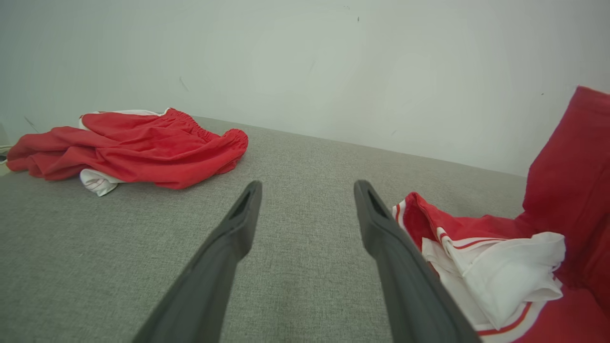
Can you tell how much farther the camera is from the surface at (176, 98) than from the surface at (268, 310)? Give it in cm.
42.3 cm.
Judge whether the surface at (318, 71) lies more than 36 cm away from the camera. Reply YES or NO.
YES.
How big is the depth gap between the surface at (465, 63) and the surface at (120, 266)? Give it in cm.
39.1 cm.
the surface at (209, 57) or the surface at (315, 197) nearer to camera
The surface at (315, 197).
